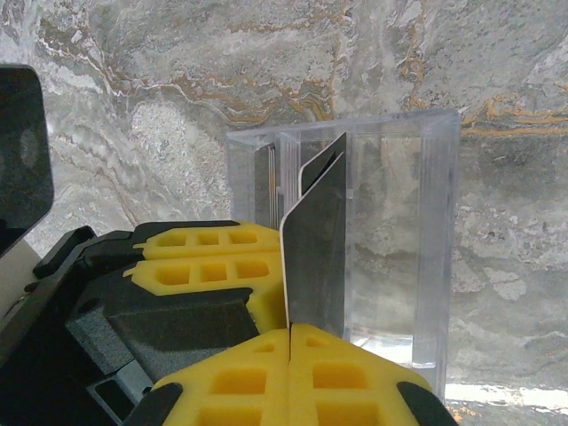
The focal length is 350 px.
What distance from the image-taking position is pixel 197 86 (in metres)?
0.226

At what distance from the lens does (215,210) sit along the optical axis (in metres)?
0.230

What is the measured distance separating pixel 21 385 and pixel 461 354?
165 millimetres

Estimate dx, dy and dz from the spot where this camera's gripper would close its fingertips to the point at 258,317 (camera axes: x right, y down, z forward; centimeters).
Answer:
(-0.8, -0.7, 0.1)

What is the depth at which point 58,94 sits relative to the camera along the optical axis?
0.316m

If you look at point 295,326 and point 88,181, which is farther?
point 88,181

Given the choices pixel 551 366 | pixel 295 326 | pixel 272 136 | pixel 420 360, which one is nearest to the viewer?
pixel 295 326

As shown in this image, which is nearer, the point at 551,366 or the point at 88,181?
the point at 551,366

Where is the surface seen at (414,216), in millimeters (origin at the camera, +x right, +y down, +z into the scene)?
(61, 1, 164)

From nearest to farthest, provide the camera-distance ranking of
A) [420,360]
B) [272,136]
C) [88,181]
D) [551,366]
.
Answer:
[551,366] < [420,360] < [272,136] < [88,181]

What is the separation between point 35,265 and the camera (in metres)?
0.121

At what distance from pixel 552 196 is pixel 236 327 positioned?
13.1 centimetres

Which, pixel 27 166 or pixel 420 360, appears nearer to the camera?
pixel 27 166

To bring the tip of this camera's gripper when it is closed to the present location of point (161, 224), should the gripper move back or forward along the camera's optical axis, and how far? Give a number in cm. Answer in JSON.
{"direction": "forward", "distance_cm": 4.1}

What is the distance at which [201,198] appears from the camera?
23.5 cm

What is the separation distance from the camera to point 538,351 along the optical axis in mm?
144

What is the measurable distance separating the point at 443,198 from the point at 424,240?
0.83 inches

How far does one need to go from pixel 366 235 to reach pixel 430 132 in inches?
2.27

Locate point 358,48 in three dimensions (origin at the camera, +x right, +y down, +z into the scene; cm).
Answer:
(3.6, -8.1, 16.9)

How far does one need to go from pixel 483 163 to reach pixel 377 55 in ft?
0.229

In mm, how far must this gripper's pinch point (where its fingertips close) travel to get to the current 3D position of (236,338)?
15

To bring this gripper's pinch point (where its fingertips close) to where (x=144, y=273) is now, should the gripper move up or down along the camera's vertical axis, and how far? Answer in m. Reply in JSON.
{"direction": "up", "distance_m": 0.017}

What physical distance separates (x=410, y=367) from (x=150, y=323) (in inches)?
5.43

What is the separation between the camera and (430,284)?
0.163 m

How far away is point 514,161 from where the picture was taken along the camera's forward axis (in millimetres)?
141

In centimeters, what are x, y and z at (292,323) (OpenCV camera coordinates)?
(0.2, 3.0, 9.3)

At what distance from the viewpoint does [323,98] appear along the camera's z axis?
18.1cm
